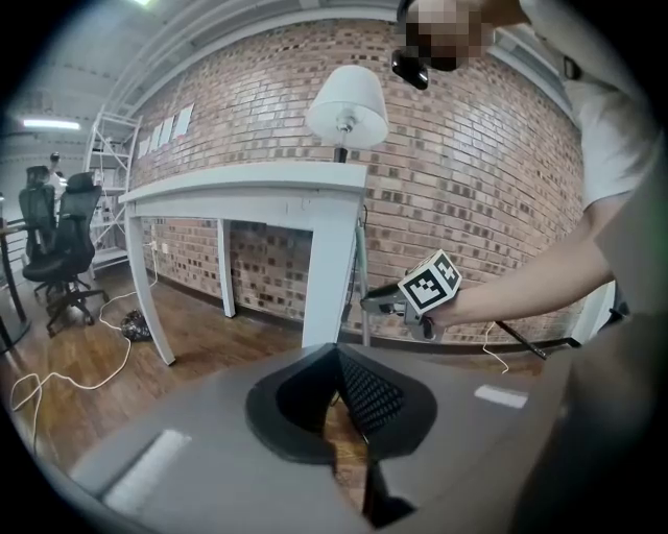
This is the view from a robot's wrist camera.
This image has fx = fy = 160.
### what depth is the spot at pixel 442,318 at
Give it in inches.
9.7 inches, roughly.

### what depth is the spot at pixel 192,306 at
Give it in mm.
Somewhere near 948 millimetres.

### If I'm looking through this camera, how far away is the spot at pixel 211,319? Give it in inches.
Around 34.7 inches.

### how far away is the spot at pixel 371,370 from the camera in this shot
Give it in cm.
The spot at pixel 371,370 sits about 6.9 centimetres away.

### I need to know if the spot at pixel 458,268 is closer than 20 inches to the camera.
no

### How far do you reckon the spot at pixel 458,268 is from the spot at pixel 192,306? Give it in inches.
70.9 inches

